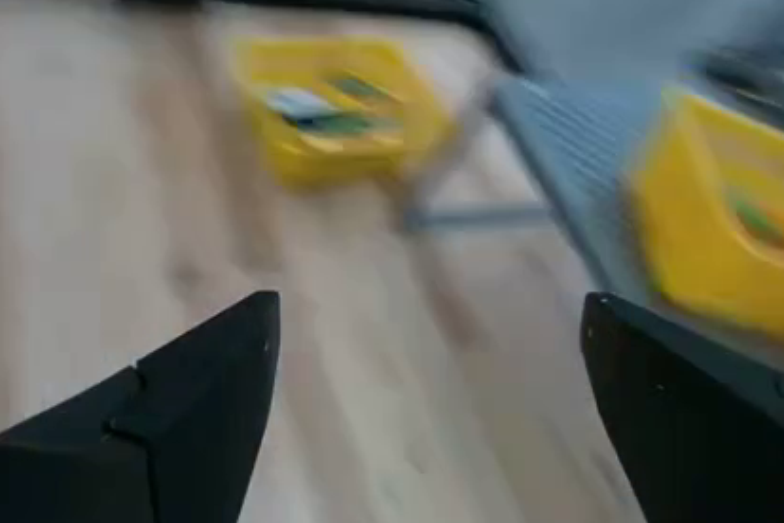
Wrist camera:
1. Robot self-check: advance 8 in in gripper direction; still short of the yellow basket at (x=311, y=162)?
Yes.
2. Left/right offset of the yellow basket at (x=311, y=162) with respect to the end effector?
Left by 2.3 in.
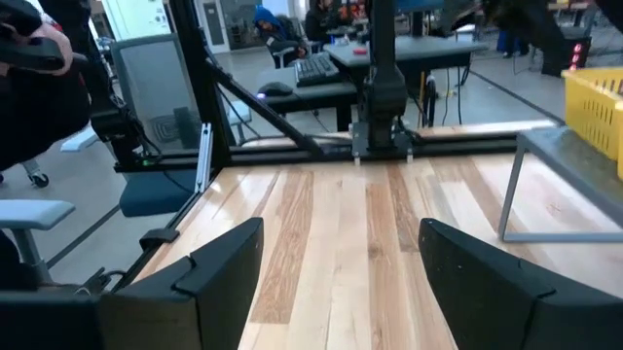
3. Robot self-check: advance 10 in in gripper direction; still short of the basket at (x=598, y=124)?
No.
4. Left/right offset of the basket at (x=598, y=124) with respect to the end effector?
Right by 9.5 in.
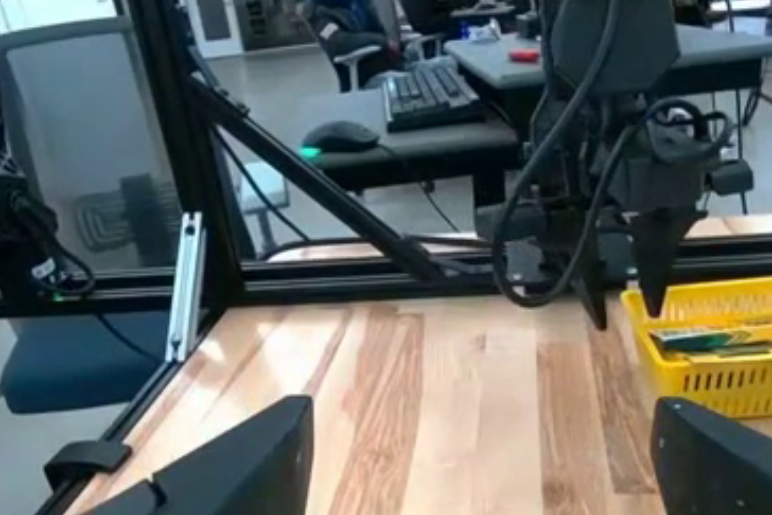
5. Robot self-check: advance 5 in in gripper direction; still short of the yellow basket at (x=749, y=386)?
Yes.
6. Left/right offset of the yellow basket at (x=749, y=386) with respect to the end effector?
Right by 8.0 in.
